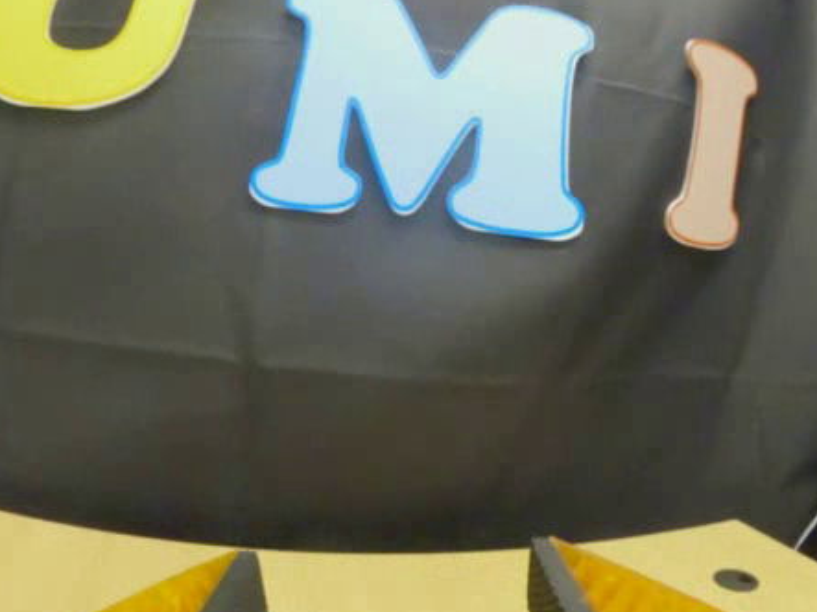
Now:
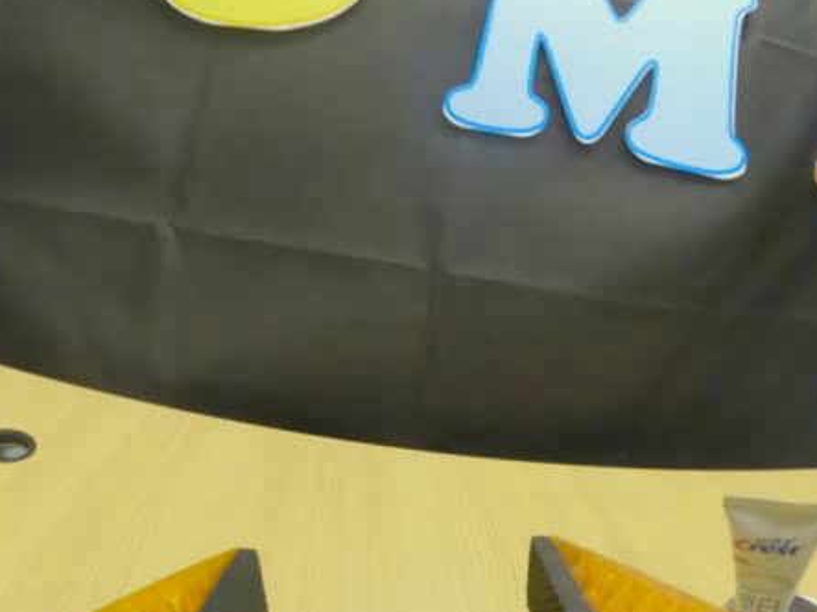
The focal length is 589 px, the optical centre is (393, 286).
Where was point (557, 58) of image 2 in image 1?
[371, 123]
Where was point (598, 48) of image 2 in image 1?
[416, 109]
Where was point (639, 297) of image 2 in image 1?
[474, 373]
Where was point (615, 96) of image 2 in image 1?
[434, 161]
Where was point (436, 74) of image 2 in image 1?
[243, 149]
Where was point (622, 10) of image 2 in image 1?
[442, 64]
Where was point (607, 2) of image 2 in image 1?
[427, 57]
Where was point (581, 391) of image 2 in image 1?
[422, 476]
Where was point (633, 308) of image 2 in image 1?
[469, 385]
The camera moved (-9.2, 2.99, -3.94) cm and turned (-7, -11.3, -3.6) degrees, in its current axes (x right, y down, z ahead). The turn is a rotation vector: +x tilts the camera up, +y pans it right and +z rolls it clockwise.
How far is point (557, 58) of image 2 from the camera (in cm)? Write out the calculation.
In image 1: (371, 123)
Lens distortion: too large to triangulate
Depth: about 70.0 cm
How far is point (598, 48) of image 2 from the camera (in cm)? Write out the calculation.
In image 1: (416, 109)
Lens distortion: too large to triangulate
Depth: about 69.5 cm
